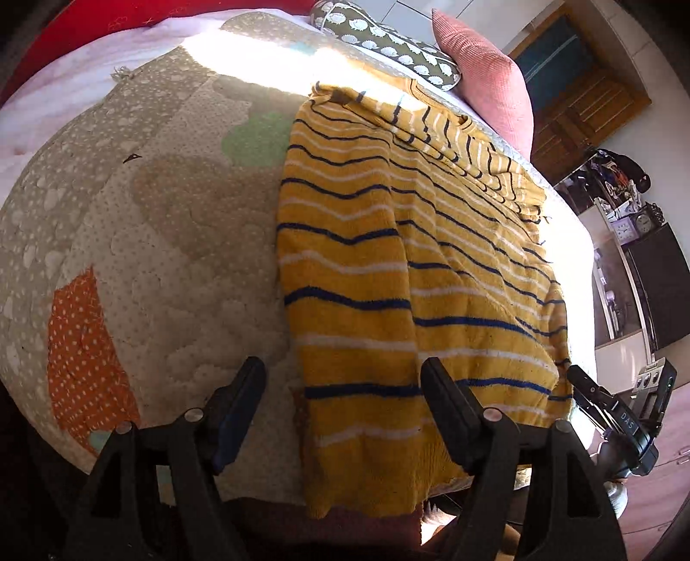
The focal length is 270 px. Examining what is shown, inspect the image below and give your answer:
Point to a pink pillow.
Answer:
(487, 82)

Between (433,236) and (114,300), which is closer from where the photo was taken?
(114,300)

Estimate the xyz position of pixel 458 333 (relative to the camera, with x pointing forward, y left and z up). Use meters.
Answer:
(0.151, -0.071, -0.026)

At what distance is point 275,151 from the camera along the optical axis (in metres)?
0.173

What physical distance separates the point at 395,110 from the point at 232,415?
0.301m

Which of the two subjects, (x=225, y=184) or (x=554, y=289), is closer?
(x=225, y=184)

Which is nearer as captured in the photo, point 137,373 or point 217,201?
point 137,373

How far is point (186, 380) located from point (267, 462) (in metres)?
0.052

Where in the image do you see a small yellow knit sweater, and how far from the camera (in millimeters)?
(400,276), 134 millimeters

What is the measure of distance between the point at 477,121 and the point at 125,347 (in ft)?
2.097

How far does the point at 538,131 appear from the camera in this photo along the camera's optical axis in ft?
6.282

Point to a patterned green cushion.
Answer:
(388, 39)

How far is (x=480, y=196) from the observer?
0.276 meters

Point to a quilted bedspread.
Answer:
(164,241)

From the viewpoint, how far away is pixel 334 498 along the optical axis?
0.093 metres

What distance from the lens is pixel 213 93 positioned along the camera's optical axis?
173mm

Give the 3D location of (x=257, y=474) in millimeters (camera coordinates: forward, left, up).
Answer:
(97, 40, -85)

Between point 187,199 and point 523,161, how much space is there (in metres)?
0.581

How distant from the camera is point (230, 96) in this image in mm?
180

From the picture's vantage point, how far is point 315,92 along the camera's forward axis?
0.225m

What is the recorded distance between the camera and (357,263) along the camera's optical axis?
0.139 m
